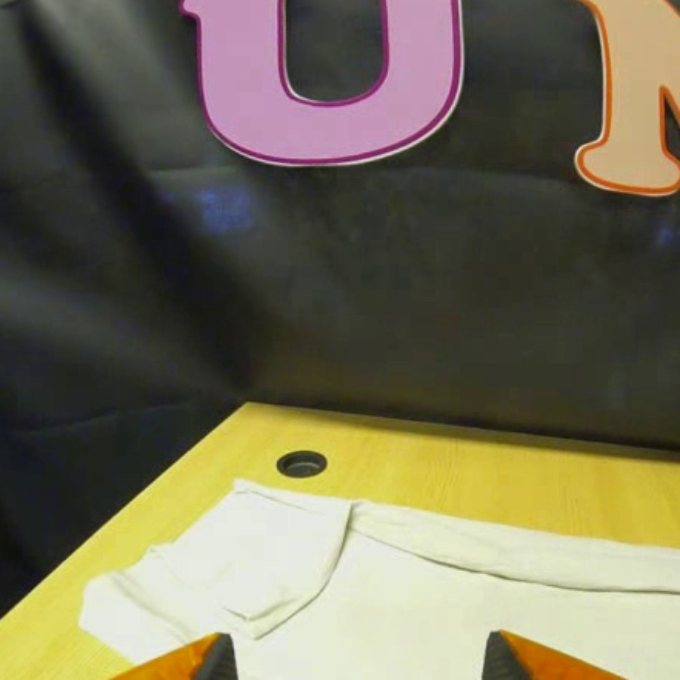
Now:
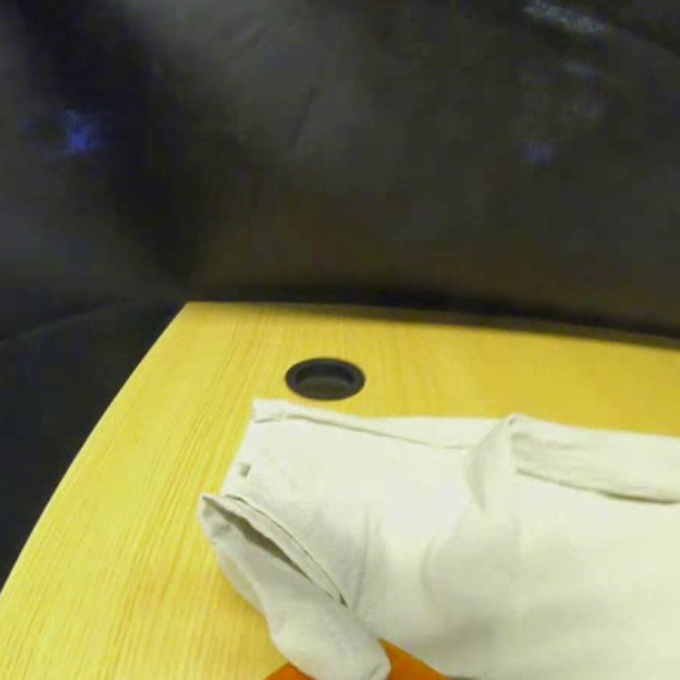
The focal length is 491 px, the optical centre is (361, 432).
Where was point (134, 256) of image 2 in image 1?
[207, 367]
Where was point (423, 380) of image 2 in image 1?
[364, 472]
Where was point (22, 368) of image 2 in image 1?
[128, 432]
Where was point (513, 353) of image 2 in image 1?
[450, 455]
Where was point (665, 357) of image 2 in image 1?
[602, 462]
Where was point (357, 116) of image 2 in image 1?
[327, 285]
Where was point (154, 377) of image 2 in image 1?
[202, 451]
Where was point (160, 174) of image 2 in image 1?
[217, 320]
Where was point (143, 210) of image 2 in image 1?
[208, 341]
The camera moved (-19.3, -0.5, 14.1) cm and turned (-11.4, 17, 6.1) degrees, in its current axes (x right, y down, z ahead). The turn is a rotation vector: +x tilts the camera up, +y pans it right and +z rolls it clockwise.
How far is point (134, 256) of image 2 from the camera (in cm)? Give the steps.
Match in image 1: (207, 367)
Lens distortion: too large to triangulate
Estimated depth: about 34.5 cm
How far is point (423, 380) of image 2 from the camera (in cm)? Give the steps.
Match in image 1: (364, 472)
Lens distortion: too large to triangulate
Estimated depth: about 35.7 cm
